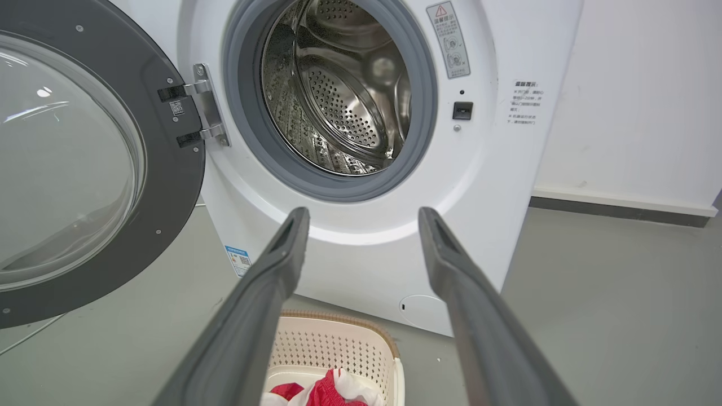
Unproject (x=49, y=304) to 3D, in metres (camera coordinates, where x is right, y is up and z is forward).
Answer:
(-0.454, -0.152, 0.387)

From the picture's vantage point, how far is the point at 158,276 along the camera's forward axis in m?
0.825

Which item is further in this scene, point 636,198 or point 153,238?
point 636,198

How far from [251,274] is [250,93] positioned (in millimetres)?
478

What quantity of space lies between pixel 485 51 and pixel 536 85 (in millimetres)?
67

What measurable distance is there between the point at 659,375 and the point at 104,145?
1.017 meters

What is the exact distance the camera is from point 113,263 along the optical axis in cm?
42.6

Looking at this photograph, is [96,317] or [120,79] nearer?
[120,79]

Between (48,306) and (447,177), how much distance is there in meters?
0.615

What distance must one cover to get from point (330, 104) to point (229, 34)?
0.422 meters

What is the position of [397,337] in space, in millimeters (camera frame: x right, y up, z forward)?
(88, -299, 609)

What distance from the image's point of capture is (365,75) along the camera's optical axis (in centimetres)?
74.0

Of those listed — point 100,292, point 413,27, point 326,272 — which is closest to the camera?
point 413,27

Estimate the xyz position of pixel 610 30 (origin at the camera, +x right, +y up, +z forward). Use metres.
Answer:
(0.629, 0.425, 0.655)

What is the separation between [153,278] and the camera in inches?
32.22

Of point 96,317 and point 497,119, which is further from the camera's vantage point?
point 96,317

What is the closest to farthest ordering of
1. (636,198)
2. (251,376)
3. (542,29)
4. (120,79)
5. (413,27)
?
(251,376) → (542,29) → (413,27) → (120,79) → (636,198)

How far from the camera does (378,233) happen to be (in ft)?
1.635

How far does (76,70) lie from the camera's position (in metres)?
0.330

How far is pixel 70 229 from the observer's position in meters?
0.377

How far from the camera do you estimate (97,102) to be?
0.351 m

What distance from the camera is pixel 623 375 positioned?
497 mm

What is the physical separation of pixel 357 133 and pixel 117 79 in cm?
56.9
